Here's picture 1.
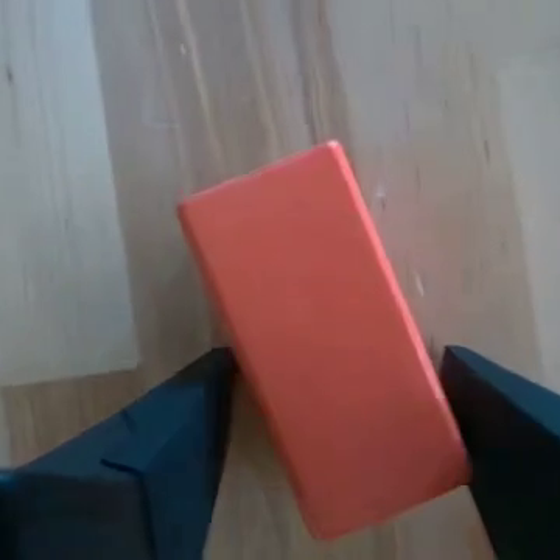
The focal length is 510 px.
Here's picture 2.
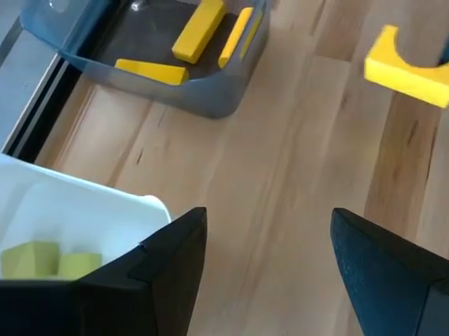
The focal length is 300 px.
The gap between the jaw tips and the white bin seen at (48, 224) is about 10 in.
